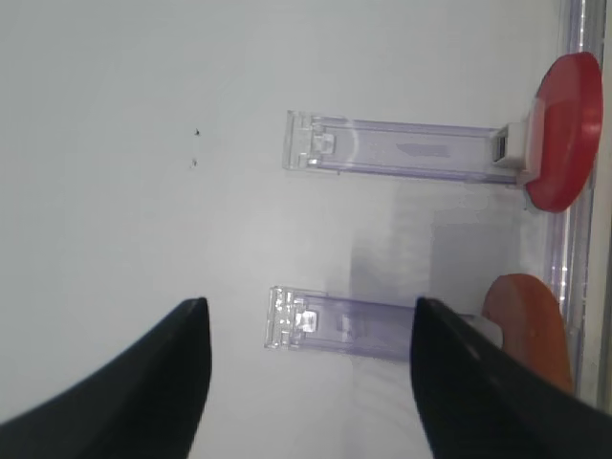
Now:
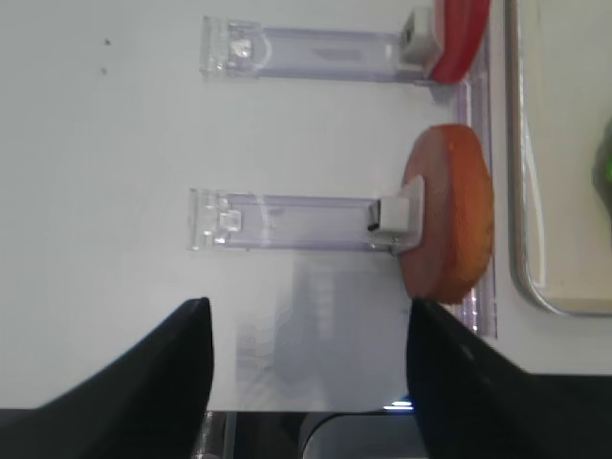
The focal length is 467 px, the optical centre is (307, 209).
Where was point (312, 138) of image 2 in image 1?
[391, 240]
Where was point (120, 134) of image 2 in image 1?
[207, 229]
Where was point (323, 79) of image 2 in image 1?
[407, 178]
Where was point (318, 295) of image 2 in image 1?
[390, 404]
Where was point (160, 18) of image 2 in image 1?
[246, 112]
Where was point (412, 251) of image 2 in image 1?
hidden
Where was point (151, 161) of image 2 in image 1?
[235, 257]
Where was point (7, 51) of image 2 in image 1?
[108, 144]
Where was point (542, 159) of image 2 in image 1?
out of view
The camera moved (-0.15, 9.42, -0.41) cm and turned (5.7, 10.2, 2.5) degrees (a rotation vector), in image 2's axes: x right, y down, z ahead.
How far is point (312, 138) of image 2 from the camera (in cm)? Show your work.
In image 1: (391, 240)
Lens distortion: small
Without the rotation = (391, 240) rotated by (-5.7, -10.2, -2.5) degrees = (310, 284)
Shift in y = 284 − 138 = 146 px
Pixels from centre = 284 − 209 = 75 px
Depth = (focal length × move down − pixels from centre × move ahead) / shift = (467 × 9.42 − 75 × (-0.41)) / 146 = (4399.14 − (-30.75)) / 146 = 4429.89 / 146 = 30.3 cm
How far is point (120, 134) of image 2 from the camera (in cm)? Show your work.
In image 1: (207, 229)
Lens distortion: small
Without the rotation = (207, 229) rotated by (-5.7, -10.2, -2.5) degrees = (116, 285)
Shift in y = 285 − 134 = 151 px
Pixels from centre = 285 − 209 = 76 px
Depth = (focal length × move down − pixels from centre × move ahead) / shift = (467 × 9.42 − 76 × (-0.41)) / 151 = (4399.14 − (-31.16)) / 151 = 4430.3 / 151 = 29.3 cm
